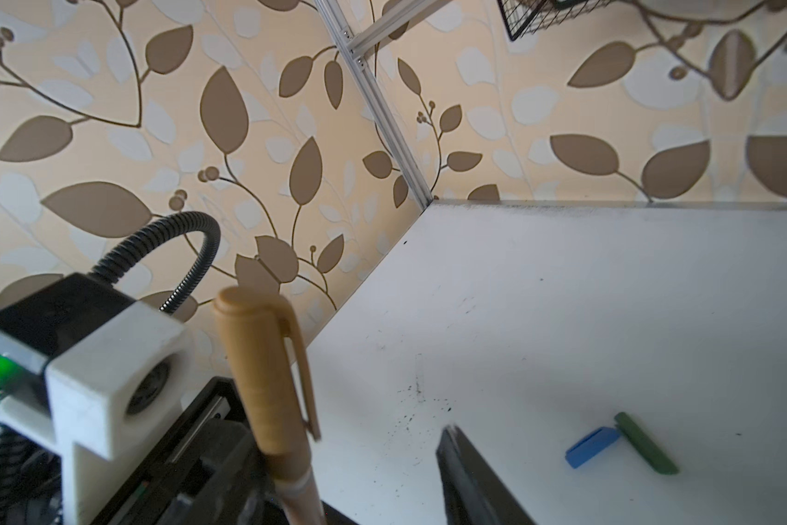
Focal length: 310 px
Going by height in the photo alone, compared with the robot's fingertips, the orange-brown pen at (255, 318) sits higher.
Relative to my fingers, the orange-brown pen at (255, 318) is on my left.
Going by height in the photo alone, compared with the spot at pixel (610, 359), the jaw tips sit lower.
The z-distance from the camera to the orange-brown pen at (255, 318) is 0.06 meters.
